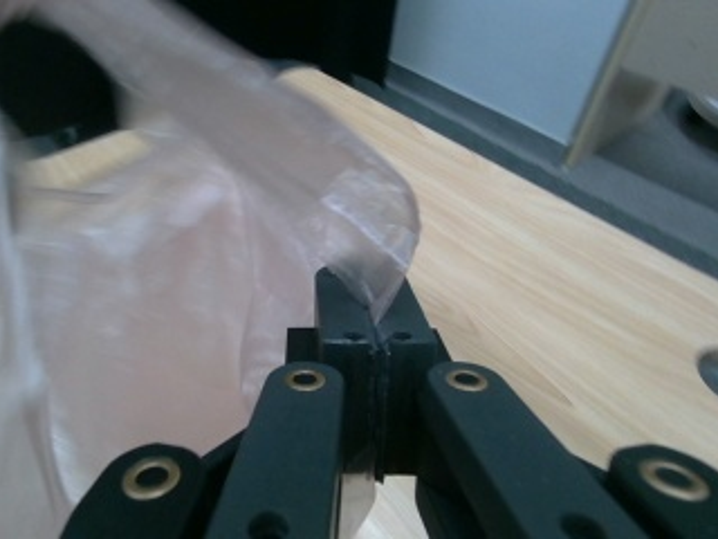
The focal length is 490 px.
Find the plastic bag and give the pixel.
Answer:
[366,263]

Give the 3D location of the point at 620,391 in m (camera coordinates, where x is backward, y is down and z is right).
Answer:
(-0.331, 0.079, 0.168)

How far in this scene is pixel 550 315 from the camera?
1.220 ft

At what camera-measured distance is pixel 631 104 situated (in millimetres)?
1666

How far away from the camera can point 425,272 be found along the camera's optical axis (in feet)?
1.28

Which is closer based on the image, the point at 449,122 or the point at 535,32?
the point at 535,32

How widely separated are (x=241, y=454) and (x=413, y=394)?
36 mm

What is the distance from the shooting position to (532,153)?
1638 mm

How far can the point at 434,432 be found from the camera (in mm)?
71

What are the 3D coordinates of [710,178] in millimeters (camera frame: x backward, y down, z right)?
(-1612, -282, 1082)

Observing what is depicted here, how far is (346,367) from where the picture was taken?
83mm

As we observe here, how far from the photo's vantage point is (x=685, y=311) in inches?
15.23

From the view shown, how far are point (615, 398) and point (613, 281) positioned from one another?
0.362 feet

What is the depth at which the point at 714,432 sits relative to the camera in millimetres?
317

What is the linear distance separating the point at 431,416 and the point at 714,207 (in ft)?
5.81

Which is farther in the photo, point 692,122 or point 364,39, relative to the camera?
point 692,122

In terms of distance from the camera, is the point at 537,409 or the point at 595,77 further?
the point at 595,77
